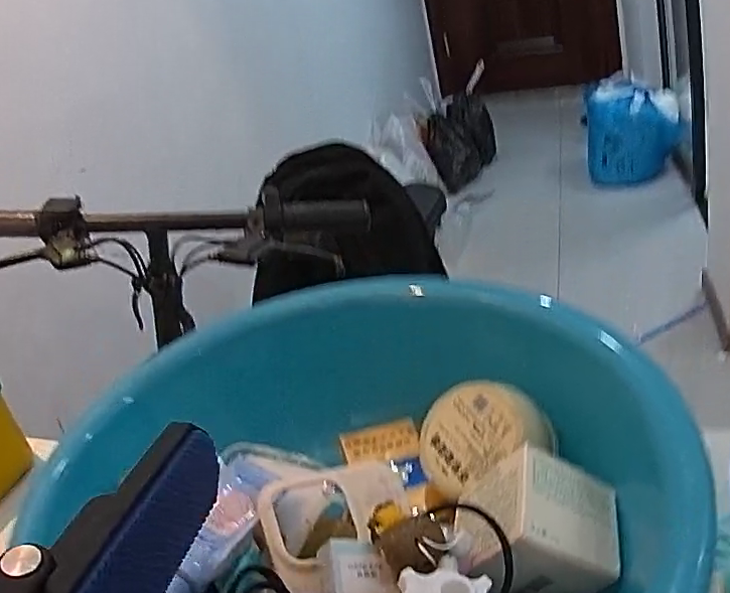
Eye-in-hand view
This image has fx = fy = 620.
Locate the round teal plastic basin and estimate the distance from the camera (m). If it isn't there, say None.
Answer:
[662, 519], 0.2 m
